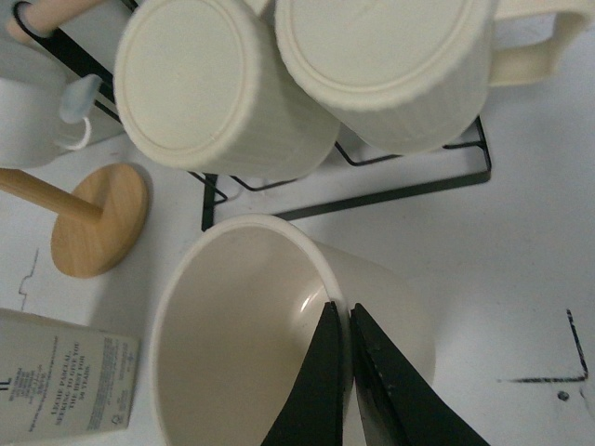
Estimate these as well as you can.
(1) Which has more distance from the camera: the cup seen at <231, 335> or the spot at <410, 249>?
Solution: the spot at <410, 249>
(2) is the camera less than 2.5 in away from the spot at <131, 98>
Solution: no
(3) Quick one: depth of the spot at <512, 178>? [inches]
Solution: 9.3 in
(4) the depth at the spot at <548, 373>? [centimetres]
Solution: 19.3 cm
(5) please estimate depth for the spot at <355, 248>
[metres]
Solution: 0.264 m
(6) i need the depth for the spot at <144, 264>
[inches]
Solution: 13.6 in
